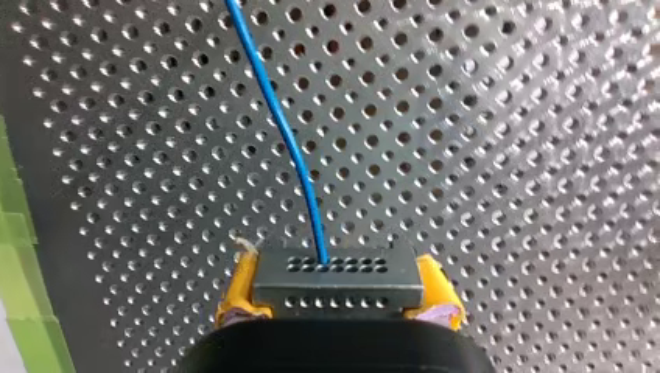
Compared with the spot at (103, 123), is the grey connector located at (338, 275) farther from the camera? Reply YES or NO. NO.
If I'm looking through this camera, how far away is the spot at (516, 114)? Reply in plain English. The depth is 11.2 in.
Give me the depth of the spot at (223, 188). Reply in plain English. 12.5 in.
